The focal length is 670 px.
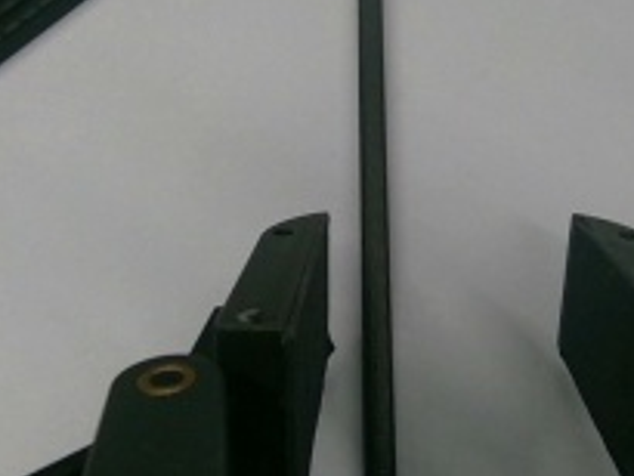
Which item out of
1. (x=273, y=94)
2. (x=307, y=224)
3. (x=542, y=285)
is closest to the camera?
(x=307, y=224)

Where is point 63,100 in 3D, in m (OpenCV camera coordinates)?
(-0.053, -0.029, 0.148)

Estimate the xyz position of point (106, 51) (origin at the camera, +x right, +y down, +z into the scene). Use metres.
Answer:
(-0.046, -0.042, 0.153)

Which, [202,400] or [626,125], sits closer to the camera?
[202,400]

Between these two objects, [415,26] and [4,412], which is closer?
[4,412]

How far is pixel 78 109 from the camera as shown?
0.146m

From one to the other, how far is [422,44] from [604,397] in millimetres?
92

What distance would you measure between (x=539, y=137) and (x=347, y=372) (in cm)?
6.1

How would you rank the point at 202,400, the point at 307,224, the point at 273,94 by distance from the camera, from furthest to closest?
1. the point at 273,94
2. the point at 307,224
3. the point at 202,400

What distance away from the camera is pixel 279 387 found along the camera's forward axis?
7.1 cm

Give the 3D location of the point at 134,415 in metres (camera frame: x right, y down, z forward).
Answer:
(-0.016, 0.016, 0.064)

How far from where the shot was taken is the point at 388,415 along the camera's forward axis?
0.111 m

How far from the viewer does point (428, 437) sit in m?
0.110

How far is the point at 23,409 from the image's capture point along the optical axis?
0.119 meters

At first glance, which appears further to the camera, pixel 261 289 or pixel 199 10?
pixel 199 10

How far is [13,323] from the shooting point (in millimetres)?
126

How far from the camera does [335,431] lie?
0.112 meters

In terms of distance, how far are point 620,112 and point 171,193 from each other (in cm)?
9.3

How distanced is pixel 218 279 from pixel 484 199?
0.052m

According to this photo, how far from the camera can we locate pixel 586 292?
0.278 feet

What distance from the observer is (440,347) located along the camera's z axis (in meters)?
0.116

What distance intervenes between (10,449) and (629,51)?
14.3 centimetres
